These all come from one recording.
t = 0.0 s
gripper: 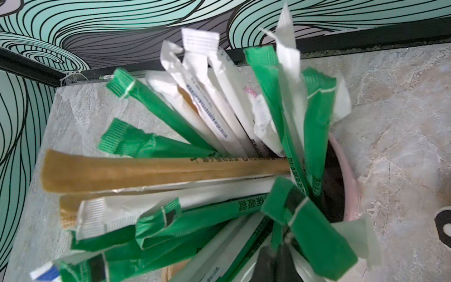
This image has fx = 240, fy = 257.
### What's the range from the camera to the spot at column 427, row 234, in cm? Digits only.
20.6

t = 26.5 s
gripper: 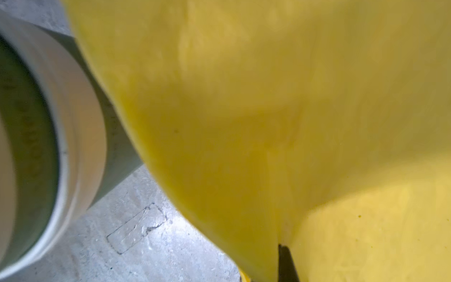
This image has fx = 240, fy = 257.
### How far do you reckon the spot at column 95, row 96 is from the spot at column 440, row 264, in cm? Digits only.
19.2

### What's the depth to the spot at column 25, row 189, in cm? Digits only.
7.3

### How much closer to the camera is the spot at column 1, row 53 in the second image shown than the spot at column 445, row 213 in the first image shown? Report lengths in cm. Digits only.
10.2

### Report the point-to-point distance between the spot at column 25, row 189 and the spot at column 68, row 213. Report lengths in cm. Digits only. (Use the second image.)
2.1

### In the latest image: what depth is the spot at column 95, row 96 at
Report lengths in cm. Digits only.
9.8

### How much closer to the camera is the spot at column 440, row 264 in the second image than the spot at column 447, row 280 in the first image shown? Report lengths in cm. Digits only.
7.0

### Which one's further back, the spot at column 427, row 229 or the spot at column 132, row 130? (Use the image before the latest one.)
spot at column 427, row 229

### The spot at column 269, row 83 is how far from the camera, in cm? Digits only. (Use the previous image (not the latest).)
9.3

